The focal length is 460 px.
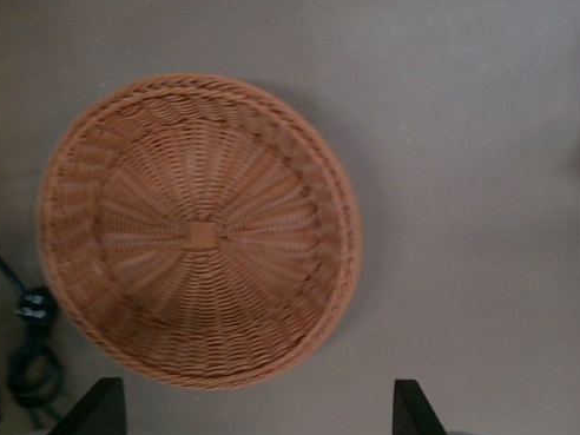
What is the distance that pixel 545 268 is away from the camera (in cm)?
45.7

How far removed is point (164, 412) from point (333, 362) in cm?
20.3

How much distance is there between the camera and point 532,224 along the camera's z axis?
449 millimetres

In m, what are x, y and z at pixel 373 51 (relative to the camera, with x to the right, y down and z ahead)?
(0.076, -0.151, 0.423)

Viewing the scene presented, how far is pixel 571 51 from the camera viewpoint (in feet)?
1.359

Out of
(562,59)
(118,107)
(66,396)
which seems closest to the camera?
(118,107)

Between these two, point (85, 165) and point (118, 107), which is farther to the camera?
point (85, 165)

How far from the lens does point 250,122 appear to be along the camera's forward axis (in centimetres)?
41.0

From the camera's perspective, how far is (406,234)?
0.456 meters

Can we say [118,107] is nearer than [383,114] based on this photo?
Yes

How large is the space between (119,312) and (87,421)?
0.368 m

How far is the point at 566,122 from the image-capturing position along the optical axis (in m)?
0.427

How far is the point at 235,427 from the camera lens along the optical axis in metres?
0.513

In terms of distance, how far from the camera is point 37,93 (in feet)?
1.462

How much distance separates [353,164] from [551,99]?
0.628 feet

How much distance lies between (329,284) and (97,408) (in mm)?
317

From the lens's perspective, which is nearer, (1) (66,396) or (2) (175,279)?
(2) (175,279)

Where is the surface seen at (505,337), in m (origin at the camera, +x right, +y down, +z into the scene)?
(0.229, 0.128, 0.475)

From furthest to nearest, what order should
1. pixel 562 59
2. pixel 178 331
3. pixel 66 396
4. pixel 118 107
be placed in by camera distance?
pixel 66 396 > pixel 178 331 > pixel 562 59 > pixel 118 107

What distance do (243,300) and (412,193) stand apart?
0.200m

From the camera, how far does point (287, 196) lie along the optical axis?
44.3cm

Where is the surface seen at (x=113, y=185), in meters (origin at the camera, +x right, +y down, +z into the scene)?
(-0.172, -0.031, 0.450)

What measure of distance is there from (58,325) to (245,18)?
1.231 feet
